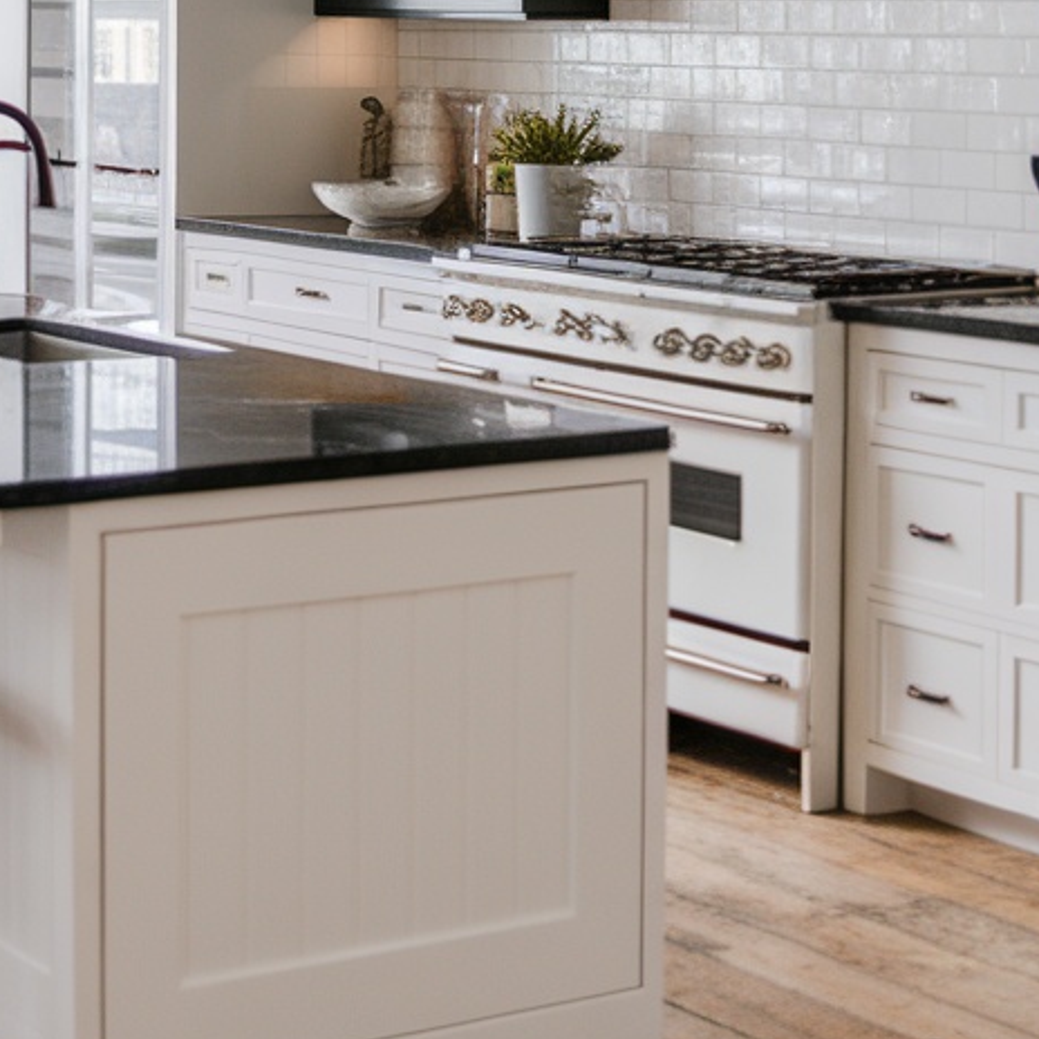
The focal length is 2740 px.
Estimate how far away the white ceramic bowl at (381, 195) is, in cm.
680.5
